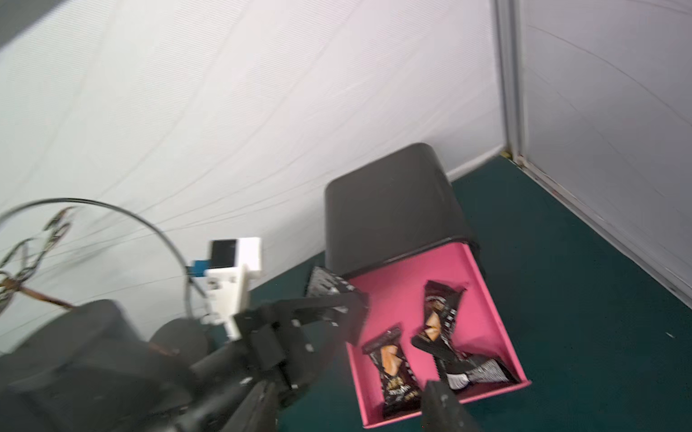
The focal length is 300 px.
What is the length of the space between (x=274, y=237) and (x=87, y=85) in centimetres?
38.2

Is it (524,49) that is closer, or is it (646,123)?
(646,123)

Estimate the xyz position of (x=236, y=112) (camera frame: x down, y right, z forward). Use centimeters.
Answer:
(-15.7, -17.9, 50.0)

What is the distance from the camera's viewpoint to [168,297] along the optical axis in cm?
67.7

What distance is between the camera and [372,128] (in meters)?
0.578

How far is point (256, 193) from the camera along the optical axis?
0.594 m

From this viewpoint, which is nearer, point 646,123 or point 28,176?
point 646,123

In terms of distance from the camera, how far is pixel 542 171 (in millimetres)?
600

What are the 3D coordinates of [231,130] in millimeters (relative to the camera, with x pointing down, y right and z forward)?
(-134, -193, 515)

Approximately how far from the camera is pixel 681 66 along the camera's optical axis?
0.322 m

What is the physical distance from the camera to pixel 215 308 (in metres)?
0.246

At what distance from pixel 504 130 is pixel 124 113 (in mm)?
700

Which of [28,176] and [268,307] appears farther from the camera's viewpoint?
[28,176]

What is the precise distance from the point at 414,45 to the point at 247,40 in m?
0.264

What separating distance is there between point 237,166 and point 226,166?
0.70 inches

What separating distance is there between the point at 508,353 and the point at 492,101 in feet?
1.543

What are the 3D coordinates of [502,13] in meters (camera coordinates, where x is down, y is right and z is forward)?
(-0.290, 0.241, 0.487)

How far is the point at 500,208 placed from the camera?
57.9cm

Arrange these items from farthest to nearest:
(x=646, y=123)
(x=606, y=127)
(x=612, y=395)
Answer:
(x=606, y=127) → (x=646, y=123) → (x=612, y=395)

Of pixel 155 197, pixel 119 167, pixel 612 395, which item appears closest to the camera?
pixel 612 395

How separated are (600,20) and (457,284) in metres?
0.352

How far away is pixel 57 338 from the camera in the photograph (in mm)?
157

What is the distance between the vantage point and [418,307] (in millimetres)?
388
